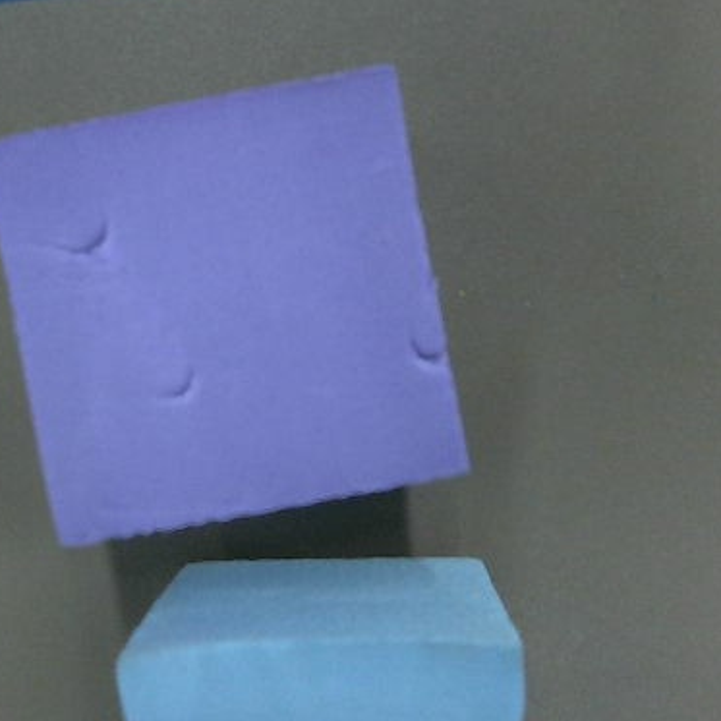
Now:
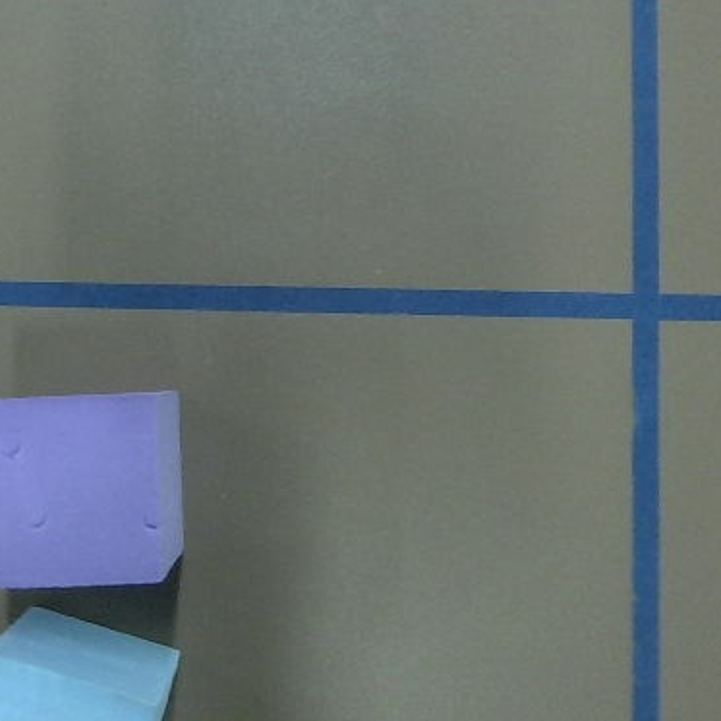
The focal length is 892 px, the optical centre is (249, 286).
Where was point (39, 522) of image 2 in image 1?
[181, 387]
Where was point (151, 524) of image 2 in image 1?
[428, 353]
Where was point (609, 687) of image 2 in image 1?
out of view
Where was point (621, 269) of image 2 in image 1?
out of view
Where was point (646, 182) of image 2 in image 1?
out of view
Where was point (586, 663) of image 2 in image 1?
out of view
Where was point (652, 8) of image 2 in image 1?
out of view
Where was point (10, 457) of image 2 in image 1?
[90, 255]
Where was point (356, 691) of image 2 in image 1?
out of view
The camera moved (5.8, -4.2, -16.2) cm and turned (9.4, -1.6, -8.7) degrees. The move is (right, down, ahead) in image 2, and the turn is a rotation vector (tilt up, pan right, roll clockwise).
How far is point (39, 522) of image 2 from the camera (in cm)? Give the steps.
Match in image 1: (181, 387)
Lens distortion: small
Without the rotation = (181, 387) rotated by (-9.4, 1.6, 8.7) degrees = (178, 528)
Shift in x = 178 - 39 = 139 px
Pixels from centre = 178 - 249 = -71 px
Depth = (focal length * move right - pixels from centre * move ahead) / shift = (892 * 5.8 - (-71) * (-16.2)) / 139 = (5173.6 - 1150.2) / 139 = 4023.4 / 139 = 28.9 cm
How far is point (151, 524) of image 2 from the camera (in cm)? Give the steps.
Match in image 1: (428, 353)
Lens distortion: small
Without the rotation = (428, 353) rotated by (-9.4, 1.6, 8.7) degrees = (436, 533)
Shift in x = 436 - 151 = 285 px
Pixels from centre = 436 - 249 = 187 px
Depth = (focal length * move right - pixels from centre * move ahead) / shift = (892 * 5.8 - 187 * (-16.2)) / 285 = (5173.6 - (-3029.4)) / 285 = 8203 / 285 = 28.8 cm
